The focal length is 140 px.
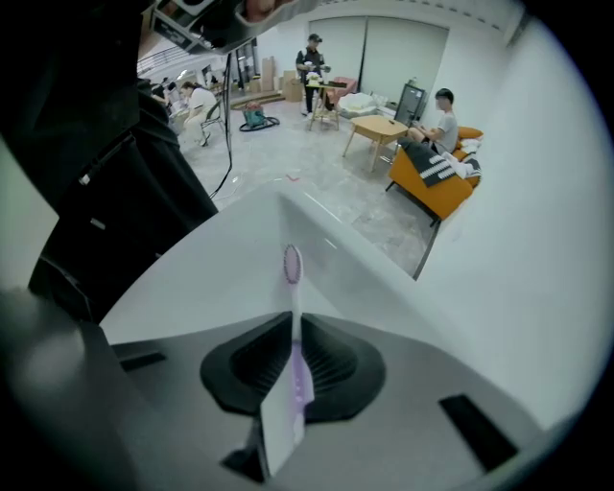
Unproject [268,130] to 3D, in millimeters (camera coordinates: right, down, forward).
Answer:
(-515, -1833, 1974)

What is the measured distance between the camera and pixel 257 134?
1.908 m

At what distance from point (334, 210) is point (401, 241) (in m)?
0.605

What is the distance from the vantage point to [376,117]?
1.333 metres

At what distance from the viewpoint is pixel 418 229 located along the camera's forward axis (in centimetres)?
108.8

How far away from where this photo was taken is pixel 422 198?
1013 mm

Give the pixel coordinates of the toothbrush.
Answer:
(296, 379)

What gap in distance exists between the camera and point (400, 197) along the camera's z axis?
1.264 m

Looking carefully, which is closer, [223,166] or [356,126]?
[356,126]

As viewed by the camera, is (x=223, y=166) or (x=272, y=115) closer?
(x=223, y=166)

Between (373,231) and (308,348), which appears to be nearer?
(308,348)

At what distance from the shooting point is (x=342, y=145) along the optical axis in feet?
5.670

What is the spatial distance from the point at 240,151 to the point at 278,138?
0.591 m

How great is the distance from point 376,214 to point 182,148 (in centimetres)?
320.5

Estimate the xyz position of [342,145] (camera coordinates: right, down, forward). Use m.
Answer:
(0.587, -1.358, 1.728)

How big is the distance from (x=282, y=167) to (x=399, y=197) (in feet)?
4.113

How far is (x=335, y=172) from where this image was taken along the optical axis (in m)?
1.417

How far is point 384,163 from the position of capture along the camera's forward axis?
5.062ft
